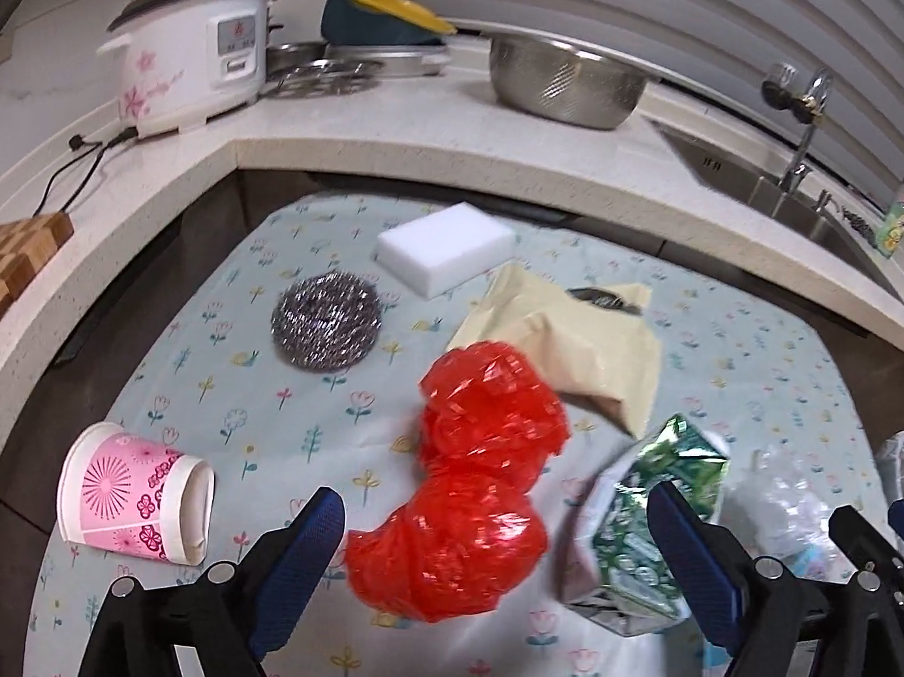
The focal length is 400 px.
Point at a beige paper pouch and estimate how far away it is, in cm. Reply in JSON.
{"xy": [576, 340], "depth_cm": 24.7}
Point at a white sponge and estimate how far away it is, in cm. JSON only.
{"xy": [445, 252], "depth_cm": 29.6}
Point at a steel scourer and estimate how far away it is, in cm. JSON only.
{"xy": [326, 328], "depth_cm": 23.2}
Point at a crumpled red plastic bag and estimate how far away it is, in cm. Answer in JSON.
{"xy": [471, 490], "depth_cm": 15.6}
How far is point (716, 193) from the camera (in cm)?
42.7
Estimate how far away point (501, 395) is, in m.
0.164
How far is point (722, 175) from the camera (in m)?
0.723
